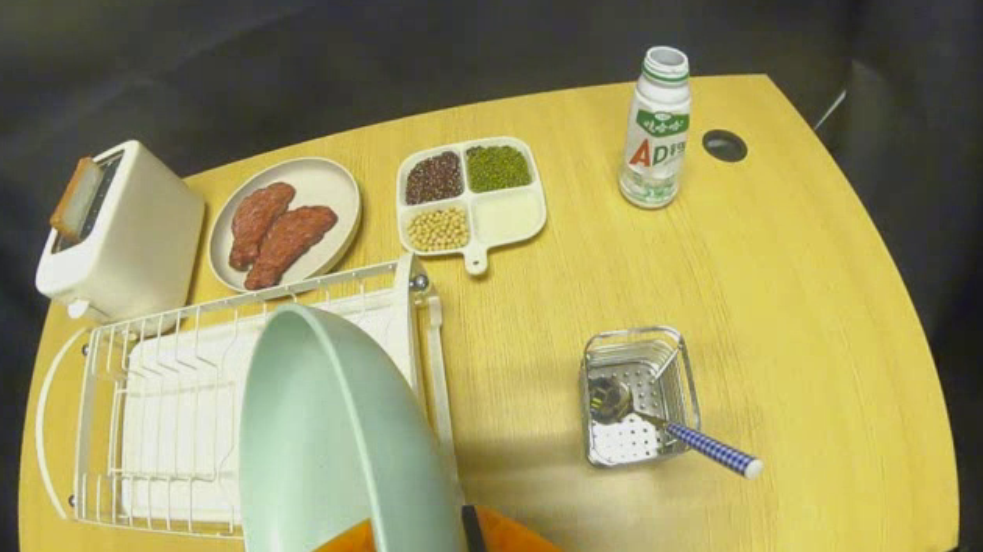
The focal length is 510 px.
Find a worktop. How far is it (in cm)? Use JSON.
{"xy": [802, 354], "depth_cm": 38.6}
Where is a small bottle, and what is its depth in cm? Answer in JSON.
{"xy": [656, 127], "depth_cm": 38.1}
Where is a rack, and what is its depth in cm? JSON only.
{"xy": [178, 418], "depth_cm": 49.7}
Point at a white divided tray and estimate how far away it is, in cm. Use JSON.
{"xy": [473, 197], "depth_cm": 53.1}
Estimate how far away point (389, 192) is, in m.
0.585
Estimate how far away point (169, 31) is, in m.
0.511
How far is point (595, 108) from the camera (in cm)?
58.3
